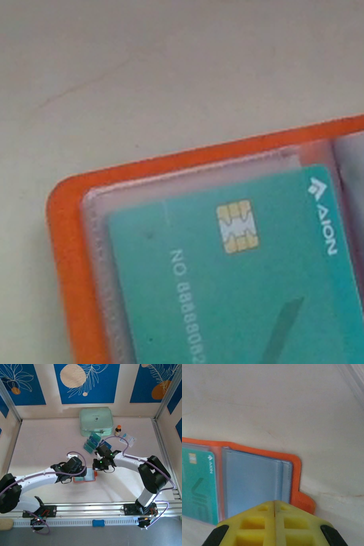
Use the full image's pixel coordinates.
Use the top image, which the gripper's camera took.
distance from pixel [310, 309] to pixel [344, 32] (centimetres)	7.3
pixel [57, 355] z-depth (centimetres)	15.6
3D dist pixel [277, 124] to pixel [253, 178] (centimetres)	2.3
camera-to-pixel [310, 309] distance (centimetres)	14.6
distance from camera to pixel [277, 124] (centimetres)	16.2
